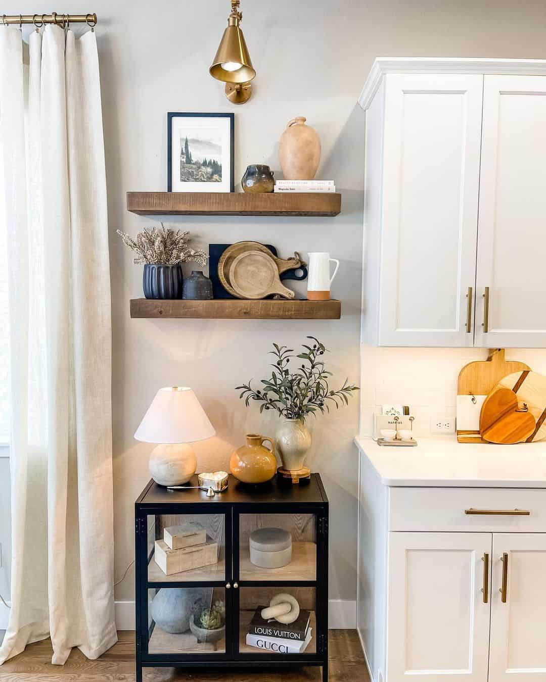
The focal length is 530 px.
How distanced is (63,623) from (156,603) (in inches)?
21.1

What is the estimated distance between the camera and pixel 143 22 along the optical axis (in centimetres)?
225

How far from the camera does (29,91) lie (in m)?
2.22

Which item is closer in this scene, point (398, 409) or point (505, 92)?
point (505, 92)

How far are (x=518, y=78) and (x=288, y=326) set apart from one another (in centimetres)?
128

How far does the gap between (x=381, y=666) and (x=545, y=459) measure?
0.98m

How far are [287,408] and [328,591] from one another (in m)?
0.90

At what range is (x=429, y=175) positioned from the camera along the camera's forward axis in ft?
6.43

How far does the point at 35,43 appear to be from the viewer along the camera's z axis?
215 cm

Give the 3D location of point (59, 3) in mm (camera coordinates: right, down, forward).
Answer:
(-895, -1415, 2236)

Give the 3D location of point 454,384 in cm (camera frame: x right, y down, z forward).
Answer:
(80, 19, 236)

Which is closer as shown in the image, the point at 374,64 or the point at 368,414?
the point at 374,64

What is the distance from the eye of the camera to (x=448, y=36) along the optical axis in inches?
88.9

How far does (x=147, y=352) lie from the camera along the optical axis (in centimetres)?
236

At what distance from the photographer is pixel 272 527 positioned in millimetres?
2018

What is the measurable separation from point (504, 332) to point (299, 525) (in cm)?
106

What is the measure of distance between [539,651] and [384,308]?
1306 mm

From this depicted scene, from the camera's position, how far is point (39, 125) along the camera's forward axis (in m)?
2.20

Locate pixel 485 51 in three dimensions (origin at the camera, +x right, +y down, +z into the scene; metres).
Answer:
(0.90, -1.23, 2.26)

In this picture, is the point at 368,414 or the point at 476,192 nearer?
the point at 476,192

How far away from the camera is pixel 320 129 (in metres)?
2.29
